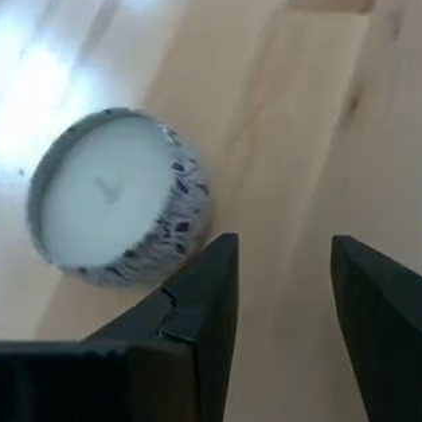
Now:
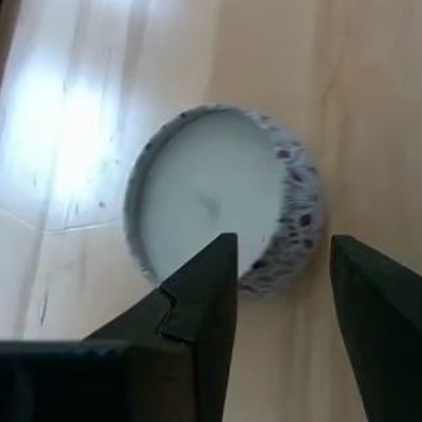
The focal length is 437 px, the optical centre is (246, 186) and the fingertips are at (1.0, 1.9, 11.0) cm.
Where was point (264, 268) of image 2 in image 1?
[132, 257]
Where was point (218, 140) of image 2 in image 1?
[130, 141]
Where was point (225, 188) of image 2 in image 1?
[125, 183]
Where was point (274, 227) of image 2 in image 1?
[151, 226]
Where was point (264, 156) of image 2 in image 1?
[161, 164]
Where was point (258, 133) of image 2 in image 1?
[162, 144]
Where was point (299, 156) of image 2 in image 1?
[192, 172]
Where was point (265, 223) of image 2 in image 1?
[146, 220]
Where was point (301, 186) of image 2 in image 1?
[186, 197]
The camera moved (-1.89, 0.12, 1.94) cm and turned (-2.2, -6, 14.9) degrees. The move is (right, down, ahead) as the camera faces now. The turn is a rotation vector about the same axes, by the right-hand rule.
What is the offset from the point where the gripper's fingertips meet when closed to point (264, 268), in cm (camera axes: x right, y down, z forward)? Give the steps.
Match in image 1: (132, 257)
Lens distortion: small
With the camera's turn undone = (132, 257) rotated by (2.2, 6, -14.9) degrees = (199, 259)
Parallax in x = 199 − 264 = -65 px
Pixels from centre = 199 − 246 = -47 px
Depth = (focal length × move right − pixels from centre × move ahead) / parallax = (437 × (-1.89) − (-47) × 1.94) / (-65) = (-825.93 − (-91.18)) / (-65) = -734.75 / (-65) = 11.3 cm
Right of the camera = (x − centre x) × depth / focal length = (264 − 246) × 11.3 / 437 = 0.5 cm
Down from the camera = (y − centre y) × depth / focal length = (268 − 186) × 11.3 / 437 = 2.1 cm
Offset = (right, down, depth) − fingertips = (0.5, 2.1, 11.3) − (1.0, 1.9, 11.0) = (-0.5, 0.2, 0.3) cm
Would the fingertips close on that exact spot? yes
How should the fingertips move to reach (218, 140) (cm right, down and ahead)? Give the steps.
Match in image 1: (130, 141)
Lens distortion: small
With the camera's turn undone = (130, 141) rotated by (2.2, 6, -14.9) degrees = (167, 150)
Parallax in x = 167 − 218 = -51 px
Pixels from centre = 167 − 246 = -79 px
Depth = (focal length × move right − pixels from centre × move ahead) / parallax = (437 × (-1.89) − (-79) × 1.94) / (-51) = (-825.93 − (-153.26)) / (-51) = -672.67 / (-51) = 13.2 cm
Right of the camera = (x − centre x) × depth / focal length = (218 − 246) × 13.2 / 437 = -0.8 cm
Down from the camera = (y − centre y) × depth / focal length = (140 − 186) × 13.2 / 437 = -1.4 cm
Offset = (right, down, depth) − fingertips = (-0.8, -1.4, 13.2) − (1.0, 1.9, 11.0) = (-1.8, -3.3, 2.2) cm
Would the fingertips close on that exact spot? no
